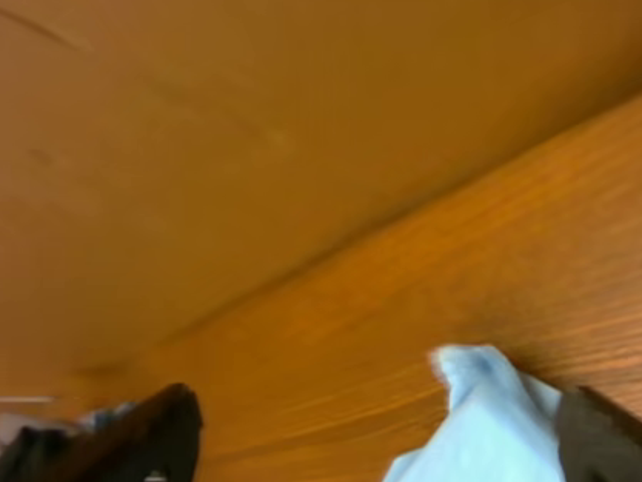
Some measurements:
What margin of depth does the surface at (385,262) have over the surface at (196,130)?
3 inches
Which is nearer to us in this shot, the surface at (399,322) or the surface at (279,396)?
The surface at (399,322)
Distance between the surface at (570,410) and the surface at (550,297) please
10 inches
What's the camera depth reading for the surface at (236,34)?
11 inches
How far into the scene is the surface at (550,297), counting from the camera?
12 inches
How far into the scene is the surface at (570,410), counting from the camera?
3 inches
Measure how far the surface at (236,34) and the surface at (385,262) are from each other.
9 inches
